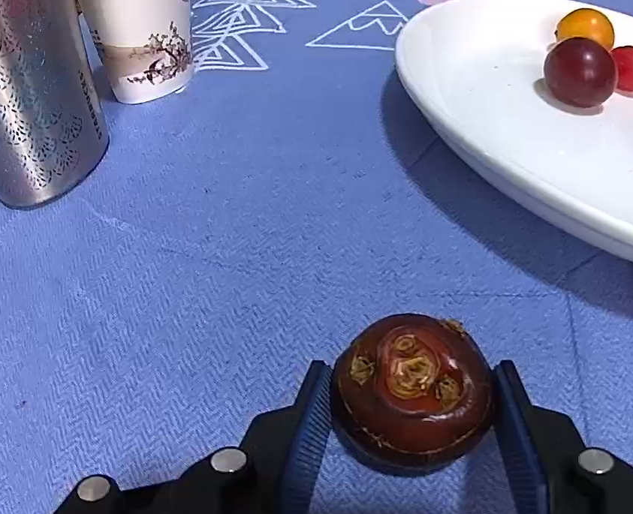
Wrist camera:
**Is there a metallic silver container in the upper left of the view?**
Yes, part of a silver metallic container is visible there.

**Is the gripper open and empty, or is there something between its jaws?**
There is a round, shiny brown object between the gripper's jaws.

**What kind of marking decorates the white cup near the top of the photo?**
The cup has a picture of a tree-like branch with small blossoms or leaves on it.

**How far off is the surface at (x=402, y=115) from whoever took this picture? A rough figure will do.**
Around 9 in.

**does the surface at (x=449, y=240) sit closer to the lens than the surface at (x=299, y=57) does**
Yes.

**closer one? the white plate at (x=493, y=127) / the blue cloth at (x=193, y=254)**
The blue cloth.

